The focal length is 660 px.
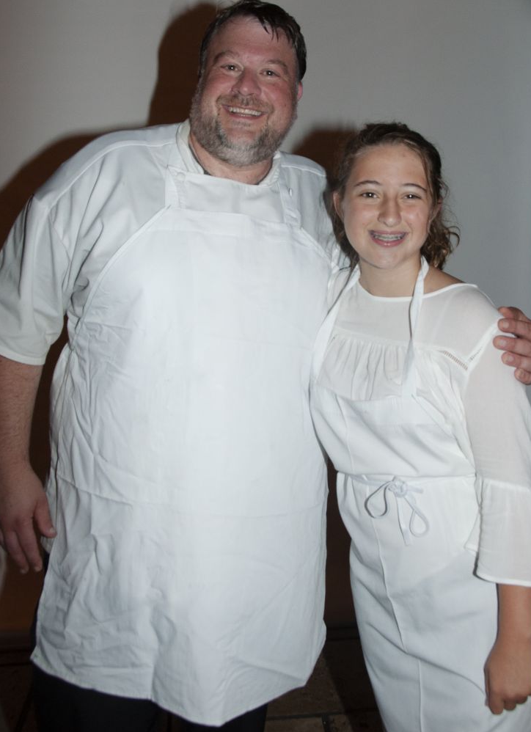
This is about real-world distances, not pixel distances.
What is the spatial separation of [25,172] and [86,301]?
1099 millimetres

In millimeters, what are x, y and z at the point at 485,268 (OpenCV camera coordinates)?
(737, -325, 2207)

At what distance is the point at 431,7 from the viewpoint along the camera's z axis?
208 cm

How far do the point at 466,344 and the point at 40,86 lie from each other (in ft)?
5.48

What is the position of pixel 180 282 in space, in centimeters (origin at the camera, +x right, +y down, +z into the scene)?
(-16, -15, 122)

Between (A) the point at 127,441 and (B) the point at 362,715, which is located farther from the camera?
(B) the point at 362,715

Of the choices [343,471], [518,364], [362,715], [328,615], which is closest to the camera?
[518,364]

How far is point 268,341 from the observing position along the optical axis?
1.25 m

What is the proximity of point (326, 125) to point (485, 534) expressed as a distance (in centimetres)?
153

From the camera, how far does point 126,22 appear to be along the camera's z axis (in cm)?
206

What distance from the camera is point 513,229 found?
2.17m

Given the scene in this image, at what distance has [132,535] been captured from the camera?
1.20m

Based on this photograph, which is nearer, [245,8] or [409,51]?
[245,8]

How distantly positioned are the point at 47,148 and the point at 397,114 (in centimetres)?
113

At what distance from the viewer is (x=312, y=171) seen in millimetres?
1504

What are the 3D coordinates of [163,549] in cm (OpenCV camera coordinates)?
(-19, 33, 120)

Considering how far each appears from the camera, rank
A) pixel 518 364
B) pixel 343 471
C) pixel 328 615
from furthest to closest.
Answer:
pixel 328 615 → pixel 343 471 → pixel 518 364

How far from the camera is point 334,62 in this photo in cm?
211

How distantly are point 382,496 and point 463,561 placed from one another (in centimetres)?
17

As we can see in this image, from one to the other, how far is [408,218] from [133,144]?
0.55 metres

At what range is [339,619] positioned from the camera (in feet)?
8.01

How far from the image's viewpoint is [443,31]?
82.4 inches

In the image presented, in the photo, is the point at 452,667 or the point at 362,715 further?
the point at 362,715
